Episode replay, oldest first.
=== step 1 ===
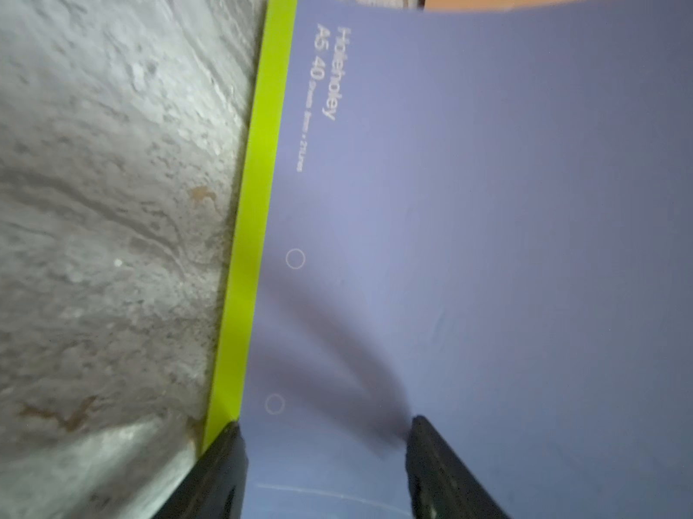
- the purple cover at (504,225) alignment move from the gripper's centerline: 5.8 cm right, 5.6 cm up
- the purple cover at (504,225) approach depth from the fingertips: 2.8 cm
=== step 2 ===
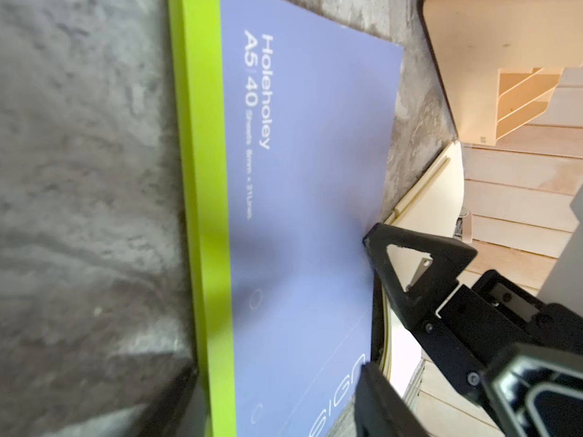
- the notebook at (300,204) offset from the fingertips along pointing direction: 4.6 cm
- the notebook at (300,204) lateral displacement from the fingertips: 0.8 cm right
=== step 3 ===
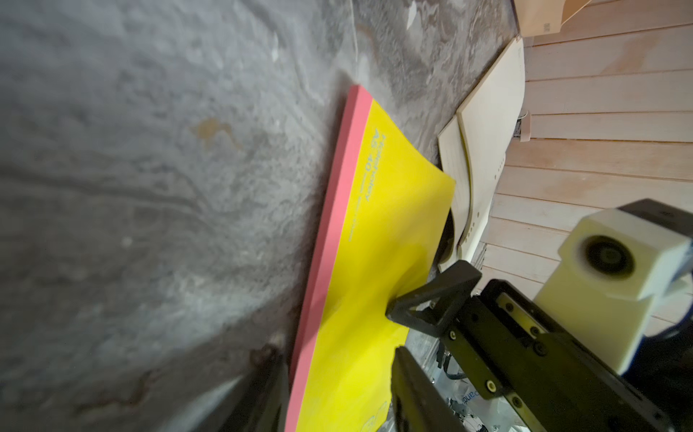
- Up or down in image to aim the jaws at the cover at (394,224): Up
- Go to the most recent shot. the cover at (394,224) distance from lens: 14.0 cm
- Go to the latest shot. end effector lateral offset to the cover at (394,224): 3.1 cm right
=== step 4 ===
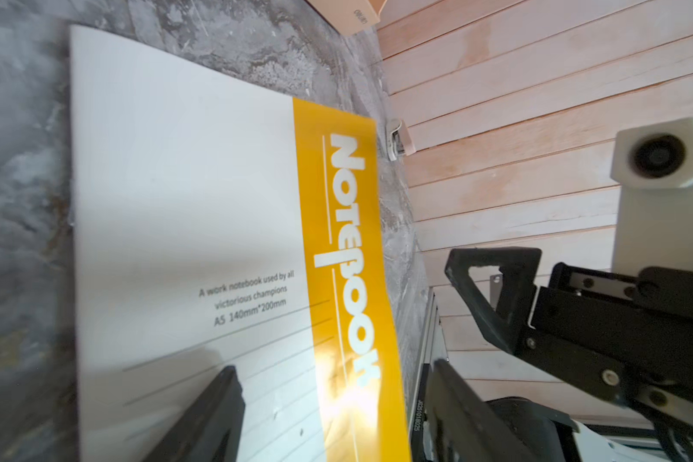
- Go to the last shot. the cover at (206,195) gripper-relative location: 5.3 cm left, 3.9 cm up, 4.6 cm forward
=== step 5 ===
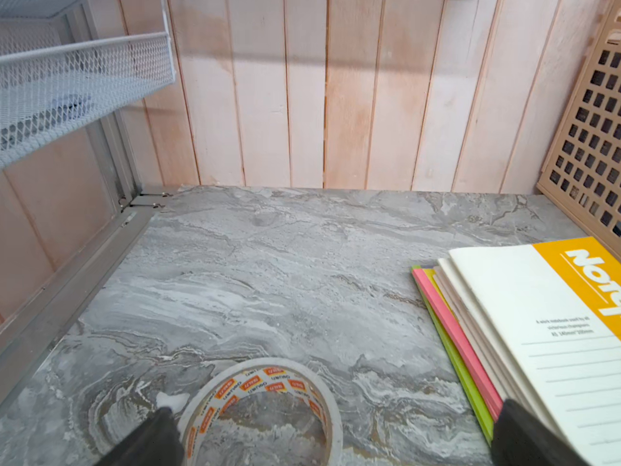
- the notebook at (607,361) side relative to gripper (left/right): Right
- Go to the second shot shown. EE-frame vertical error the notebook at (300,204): 3.1 cm up
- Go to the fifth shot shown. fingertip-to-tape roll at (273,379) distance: 13.4 cm
